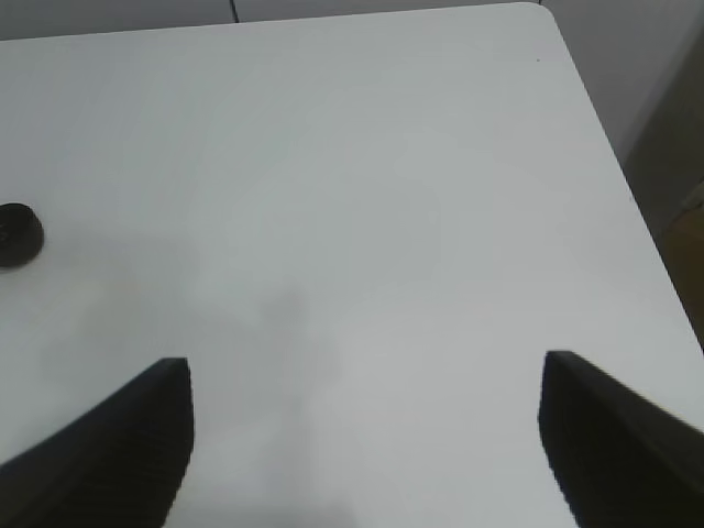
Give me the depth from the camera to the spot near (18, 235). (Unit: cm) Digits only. 41.0
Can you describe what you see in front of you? You are looking at a smooth, pale tabletop that is mostly empty. A dark round object is cut off by the left edge of the view, and your two dark gripper fingers reach in from the bottom corners. Beyond the table there are grey surfaces and a brownish patch at the right.
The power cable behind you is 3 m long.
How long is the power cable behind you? 3 m
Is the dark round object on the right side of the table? No, the dark round object is at the left edge of the view.
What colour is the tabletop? Pale grey-white
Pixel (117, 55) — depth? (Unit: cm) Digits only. 58.0
